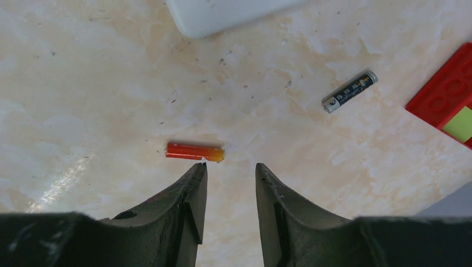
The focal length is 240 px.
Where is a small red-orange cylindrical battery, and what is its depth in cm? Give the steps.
Position in the image: (195, 152)
Endpoints: (166, 149), (223, 155)
Size in the image = √((223 - 166)² + (155 - 149)²) = 57 px
Actual size ≈ 4.3 cm
Depth = focal length · actual size / size in the image = 240 · 4.3 / 57 = 18.1 cm
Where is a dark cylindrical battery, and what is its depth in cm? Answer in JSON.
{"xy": [350, 92], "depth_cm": 17.9}
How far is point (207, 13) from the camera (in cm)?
11.8
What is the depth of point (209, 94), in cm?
16.3
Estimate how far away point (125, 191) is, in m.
0.19
